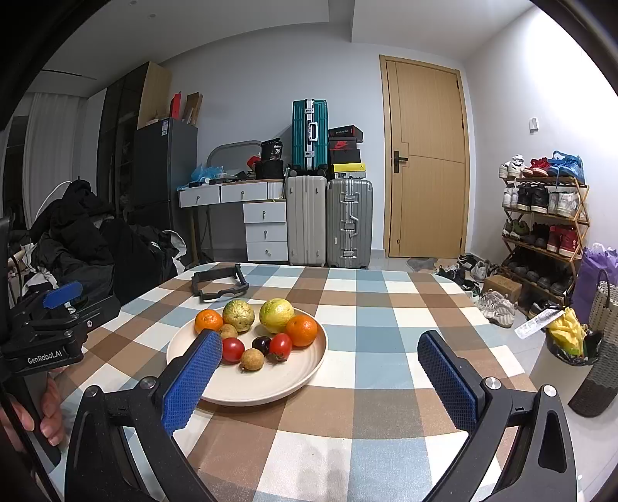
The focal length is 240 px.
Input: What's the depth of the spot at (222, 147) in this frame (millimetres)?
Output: about 2024 mm
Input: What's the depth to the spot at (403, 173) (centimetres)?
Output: about 210.2 cm
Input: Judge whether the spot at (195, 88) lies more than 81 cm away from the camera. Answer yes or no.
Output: yes
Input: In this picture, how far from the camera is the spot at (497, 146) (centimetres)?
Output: about 153.6 cm
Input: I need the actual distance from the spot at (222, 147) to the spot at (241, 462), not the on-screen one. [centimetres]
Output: about 250.6 cm
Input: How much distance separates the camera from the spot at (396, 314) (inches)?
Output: about 14.7 in
